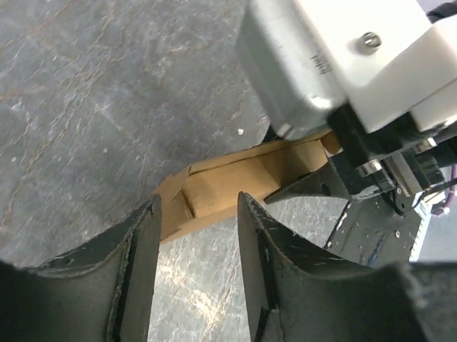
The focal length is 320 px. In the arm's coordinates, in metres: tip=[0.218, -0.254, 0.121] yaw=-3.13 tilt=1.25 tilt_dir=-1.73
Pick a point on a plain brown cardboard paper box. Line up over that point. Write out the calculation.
Plain brown cardboard paper box: at (199, 196)
Spot straight below the gripper: (198, 203)
Gap right in the picture: about 0.012 m
Gap up in the picture: about 0.009 m
Picture right, in the arm's axes = (cos(yaw), sin(yaw)) = (cos(-3.13), sin(-3.13)) = (-1.000, -0.012)
Picture up, in the arm's axes = (-sin(yaw), cos(yaw)) = (0.012, -1.000)
Move = gap right * picture right + gap up * picture up = 0.012 * (-1.000, -0.012) + 0.009 * (0.012, -1.000) = (-0.012, -0.009) m
New position = tip + move = (0.218, -0.254) + (-0.012, -0.009) = (0.206, -0.263) m
Length of the move = sqrt((-0.012)^2 + (-0.009)^2) = 0.015 m
Lined up already (within 0.02 m)? 0.015 < 0.02, so yes
